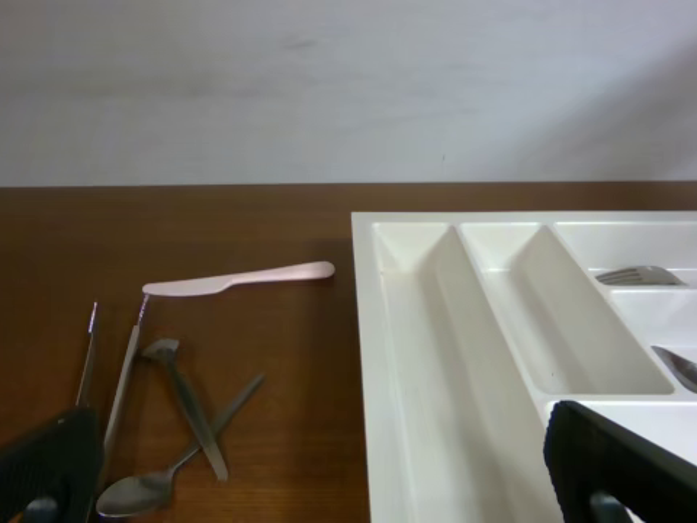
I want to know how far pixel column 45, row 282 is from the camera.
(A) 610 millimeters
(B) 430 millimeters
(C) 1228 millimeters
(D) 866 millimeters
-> B
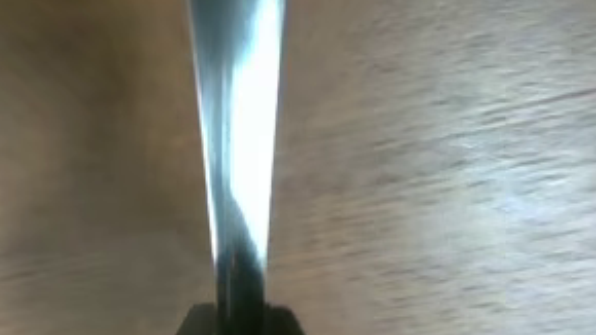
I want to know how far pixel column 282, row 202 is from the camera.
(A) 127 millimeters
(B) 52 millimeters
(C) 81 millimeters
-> A
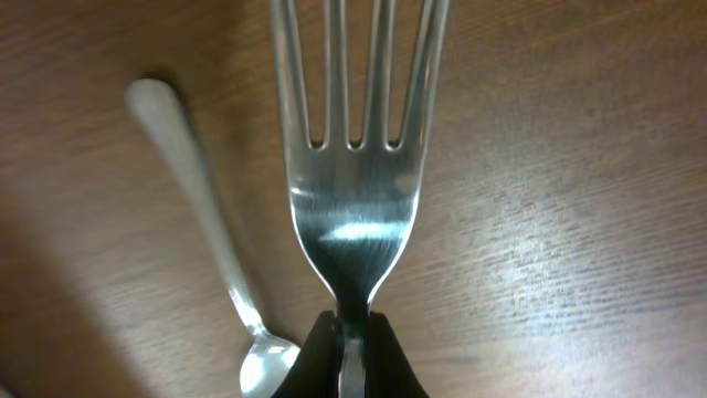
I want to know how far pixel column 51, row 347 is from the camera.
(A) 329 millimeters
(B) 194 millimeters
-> B
